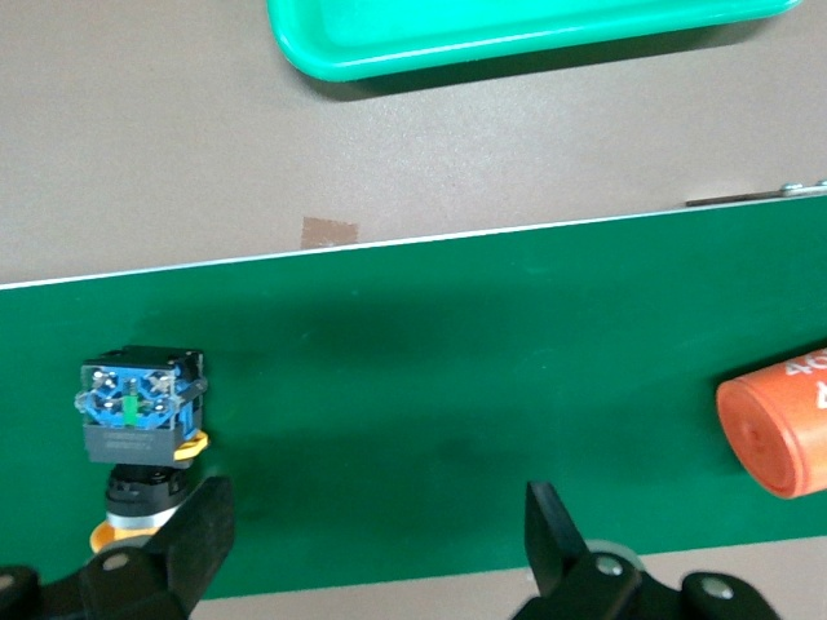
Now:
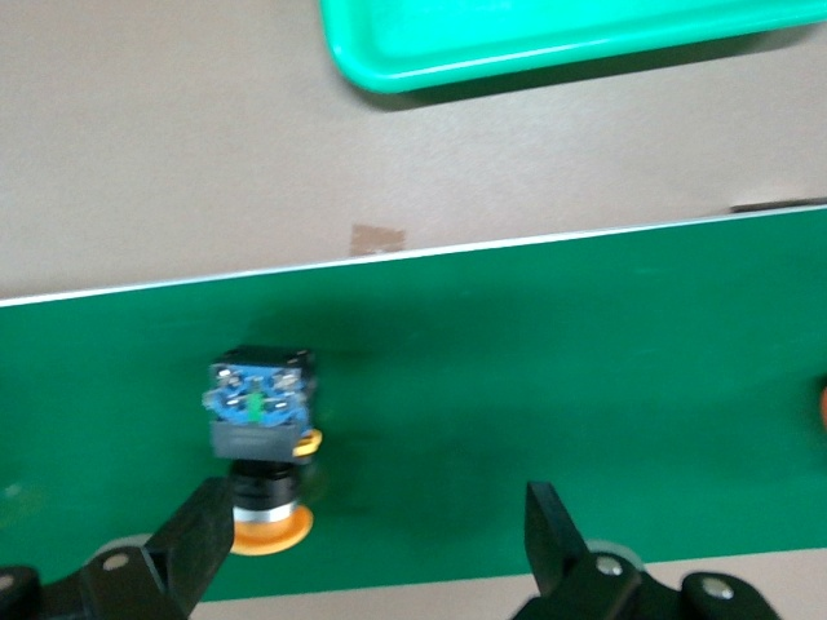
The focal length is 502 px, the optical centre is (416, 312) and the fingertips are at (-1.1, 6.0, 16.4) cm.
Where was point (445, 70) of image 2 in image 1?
[394, 58]
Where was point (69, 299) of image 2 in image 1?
out of view
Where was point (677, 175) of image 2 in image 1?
[632, 169]
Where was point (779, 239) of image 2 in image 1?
[724, 233]
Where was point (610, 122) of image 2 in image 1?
[564, 115]
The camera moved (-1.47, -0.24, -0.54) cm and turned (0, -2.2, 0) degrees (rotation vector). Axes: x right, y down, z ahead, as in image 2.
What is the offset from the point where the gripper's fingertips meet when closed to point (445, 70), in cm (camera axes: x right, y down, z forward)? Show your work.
Same point in image 1: (394, 58)
Lens distortion: small
With the camera's turn undone = (394, 58) rotated by (0, 2.2, 0) degrees = (413, 58)
Disparity in x = 413 - 445 = -32 px
Pixels from centre = 413 - 416 = -3 px
Depth = (focal length · move right - pixels from centre · move ahead) / disparity = (502 · (-1.47) - (-3) · (-0.54)) / (-32) = (-737.94 - 1.62) / (-32) = -739.56 / (-32) = 23.1 cm
Right of the camera = (x - centre x) · depth / focal length = (445 - 416) · 23.1 / 502 = 1.3 cm
Down from the camera = (y - centre y) · depth / focal length = (70 - 312) · 23.1 / 502 = -11.1 cm
Offset = (right, down, depth) - fingertips = (1.3, -11.1, 23.1) - (-1.1, 6.0, 16.4) = (2.4, -17.1, 6.7) cm
Is that point where the fingertips would close? no
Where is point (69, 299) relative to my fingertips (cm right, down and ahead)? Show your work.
Same point in image 1: out of view, so can't triangulate
Depth by eye ≈ 20.6 cm
Right of the camera ≈ -14.5 cm
Down from the camera ≈ -0.5 cm
Offset = (right, down, depth) - fingertips = (-14.5, -0.5, 20.6) - (-1.1, 6.0, 16.4) = (-13.4, -6.5, 4.2) cm
Is that point where the fingertips would close? no
